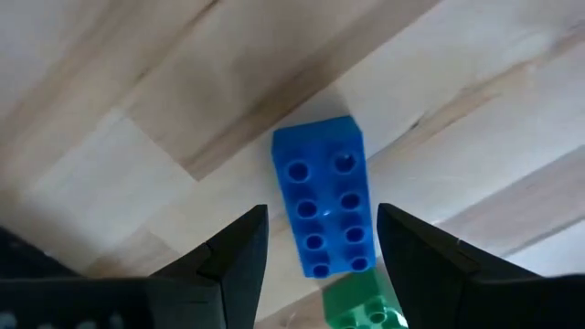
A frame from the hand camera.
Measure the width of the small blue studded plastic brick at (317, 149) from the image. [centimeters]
The small blue studded plastic brick at (317, 149) is roughly 3.0 cm across.
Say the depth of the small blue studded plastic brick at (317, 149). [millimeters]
From the lens, the small blue studded plastic brick at (317, 149) is about 99 mm away.
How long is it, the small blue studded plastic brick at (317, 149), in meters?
The length of the small blue studded plastic brick at (317, 149) is about 0.063 m.
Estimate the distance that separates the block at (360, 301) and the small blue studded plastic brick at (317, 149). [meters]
The Euclidean distance from the block at (360, 301) to the small blue studded plastic brick at (317, 149) measures 0.087 m.
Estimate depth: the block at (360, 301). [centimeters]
From where the picture was taken, the block at (360, 301) is about 14.3 cm away.
